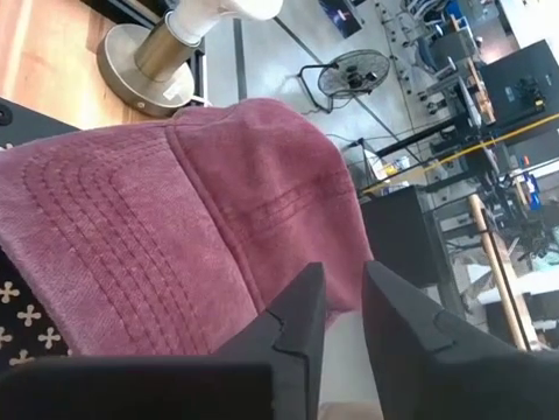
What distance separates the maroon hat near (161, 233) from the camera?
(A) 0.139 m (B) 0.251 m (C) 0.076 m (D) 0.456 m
A
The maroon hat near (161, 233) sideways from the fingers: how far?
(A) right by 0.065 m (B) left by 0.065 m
B
